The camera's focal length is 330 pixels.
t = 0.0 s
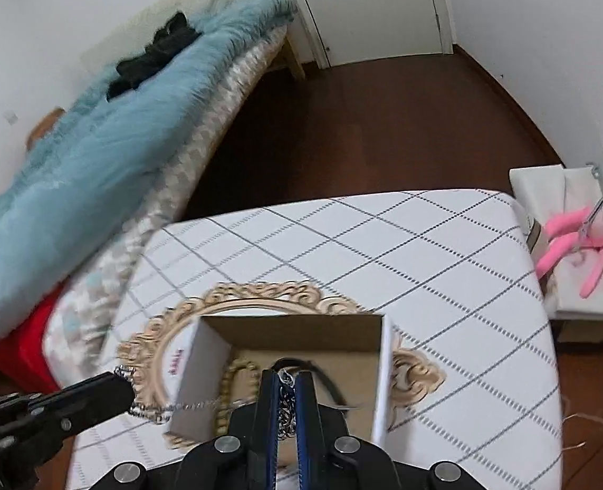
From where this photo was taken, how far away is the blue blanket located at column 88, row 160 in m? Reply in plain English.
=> From where the picture was taken, the blue blanket located at column 88, row 160 is about 0.516 metres away.
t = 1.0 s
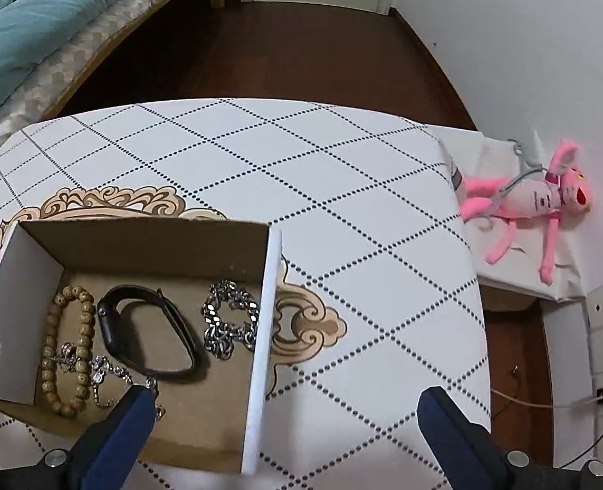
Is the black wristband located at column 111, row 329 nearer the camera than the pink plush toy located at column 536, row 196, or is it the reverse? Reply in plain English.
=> Weighing the black wristband located at column 111, row 329 against the pink plush toy located at column 536, row 196 for camera distance, the nearer is the black wristband.
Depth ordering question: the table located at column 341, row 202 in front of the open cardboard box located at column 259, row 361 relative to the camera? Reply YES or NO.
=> NO
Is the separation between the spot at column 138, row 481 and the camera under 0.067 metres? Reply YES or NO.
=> NO
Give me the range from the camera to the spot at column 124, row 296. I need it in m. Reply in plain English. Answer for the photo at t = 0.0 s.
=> The spot at column 124, row 296 appears at a camera distance of 0.459 metres.
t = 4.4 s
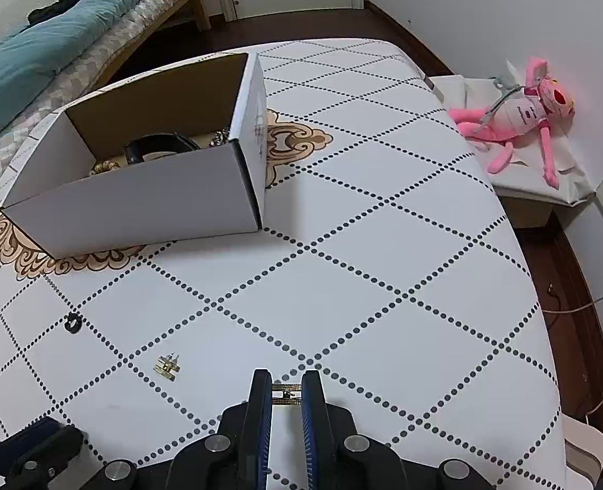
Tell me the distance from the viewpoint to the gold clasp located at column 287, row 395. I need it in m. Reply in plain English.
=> By my estimate, the gold clasp located at column 287, row 395 is 0.116 metres from the camera.
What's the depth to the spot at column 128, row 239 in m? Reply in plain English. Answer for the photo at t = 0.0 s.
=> The camera is separated from the spot at column 128, row 239 by 0.547 metres.
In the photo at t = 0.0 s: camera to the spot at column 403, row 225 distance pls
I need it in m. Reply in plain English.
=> The z-distance from the camera to the spot at column 403, row 225 is 0.383 metres.
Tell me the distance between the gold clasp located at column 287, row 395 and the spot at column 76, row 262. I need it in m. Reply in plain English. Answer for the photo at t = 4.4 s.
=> The 3D distance between the gold clasp located at column 287, row 395 and the spot at column 76, row 262 comes to 0.191 metres.
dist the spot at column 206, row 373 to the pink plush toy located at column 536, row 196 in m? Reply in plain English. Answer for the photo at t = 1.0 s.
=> The 3D distance between the spot at column 206, row 373 and the pink plush toy located at column 536, row 196 comes to 0.700 metres.
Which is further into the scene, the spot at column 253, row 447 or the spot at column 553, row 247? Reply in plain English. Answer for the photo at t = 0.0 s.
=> Between the spot at column 253, row 447 and the spot at column 553, row 247, the greater distance from the camera belongs to the spot at column 553, row 247.
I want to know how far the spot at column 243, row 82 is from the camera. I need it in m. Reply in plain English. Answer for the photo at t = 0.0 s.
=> By my estimate, the spot at column 243, row 82 is 1.054 metres from the camera.
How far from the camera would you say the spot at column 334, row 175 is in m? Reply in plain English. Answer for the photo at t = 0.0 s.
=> Measured from the camera, the spot at column 334, row 175 is 1.203 metres away.
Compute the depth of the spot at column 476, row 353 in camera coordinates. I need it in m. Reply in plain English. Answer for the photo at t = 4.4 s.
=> The camera is separated from the spot at column 476, row 353 by 0.148 metres.
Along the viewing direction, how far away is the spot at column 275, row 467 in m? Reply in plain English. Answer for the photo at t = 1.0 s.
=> The distance from the camera to the spot at column 275, row 467 is 0.162 metres.
